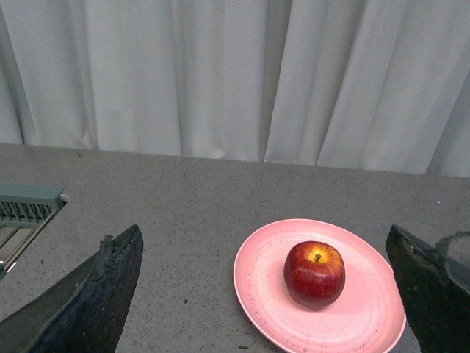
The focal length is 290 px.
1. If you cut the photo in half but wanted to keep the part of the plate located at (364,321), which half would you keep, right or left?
Right
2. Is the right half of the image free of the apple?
No
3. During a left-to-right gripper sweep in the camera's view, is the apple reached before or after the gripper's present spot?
After
